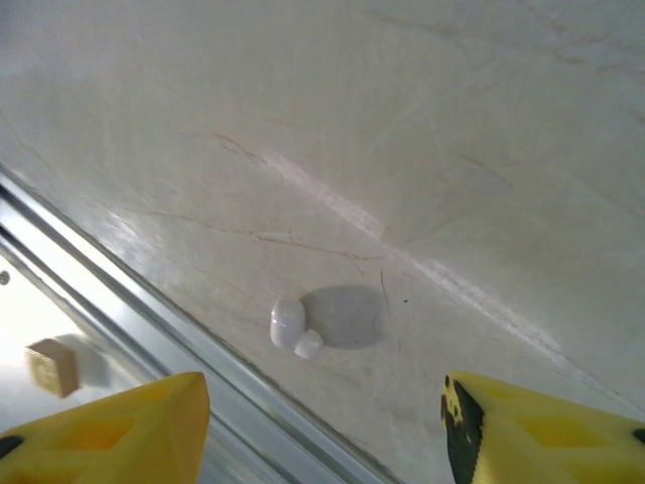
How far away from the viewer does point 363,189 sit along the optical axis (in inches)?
5.57

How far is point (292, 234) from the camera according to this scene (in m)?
0.160

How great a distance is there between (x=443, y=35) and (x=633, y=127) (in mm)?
57

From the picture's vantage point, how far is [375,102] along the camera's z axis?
0.131 meters

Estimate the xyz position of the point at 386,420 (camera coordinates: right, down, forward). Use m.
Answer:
(0.029, 0.075, 0.167)

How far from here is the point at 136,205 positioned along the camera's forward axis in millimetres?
195

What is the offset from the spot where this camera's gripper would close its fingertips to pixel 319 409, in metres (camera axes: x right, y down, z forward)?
(0.000, 0.042, 0.089)

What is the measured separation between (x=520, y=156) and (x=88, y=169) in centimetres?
19.9

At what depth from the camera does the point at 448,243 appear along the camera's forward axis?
13.4cm

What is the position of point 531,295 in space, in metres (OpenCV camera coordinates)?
(0.069, 0.017, 0.127)

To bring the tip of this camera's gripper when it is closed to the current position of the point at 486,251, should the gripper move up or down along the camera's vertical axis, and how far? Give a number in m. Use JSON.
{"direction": "up", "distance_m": 0.032}

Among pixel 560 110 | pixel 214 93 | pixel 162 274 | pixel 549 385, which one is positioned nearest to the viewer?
pixel 560 110

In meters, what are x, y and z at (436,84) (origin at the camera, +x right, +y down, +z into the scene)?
(0.037, -0.049, 0.121)

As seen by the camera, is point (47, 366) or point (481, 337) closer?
point (481, 337)

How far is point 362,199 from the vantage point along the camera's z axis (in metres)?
0.143

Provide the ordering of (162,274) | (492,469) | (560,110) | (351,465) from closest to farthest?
(492,469) → (560,110) → (351,465) → (162,274)

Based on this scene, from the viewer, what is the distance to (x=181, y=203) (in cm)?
18.1

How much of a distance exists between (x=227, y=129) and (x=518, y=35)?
10.6 centimetres

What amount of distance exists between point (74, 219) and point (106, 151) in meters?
0.053

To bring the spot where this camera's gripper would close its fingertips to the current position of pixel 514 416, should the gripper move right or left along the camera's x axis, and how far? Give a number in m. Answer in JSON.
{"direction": "right", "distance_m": 0.033}

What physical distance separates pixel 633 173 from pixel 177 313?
0.194 m

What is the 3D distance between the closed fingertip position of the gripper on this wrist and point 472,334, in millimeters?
71

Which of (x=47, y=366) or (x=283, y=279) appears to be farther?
(x=47, y=366)

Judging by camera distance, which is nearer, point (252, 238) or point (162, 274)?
point (252, 238)

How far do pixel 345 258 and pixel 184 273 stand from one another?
0.087m

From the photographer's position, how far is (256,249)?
0.170 metres

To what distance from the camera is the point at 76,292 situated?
0.241 meters
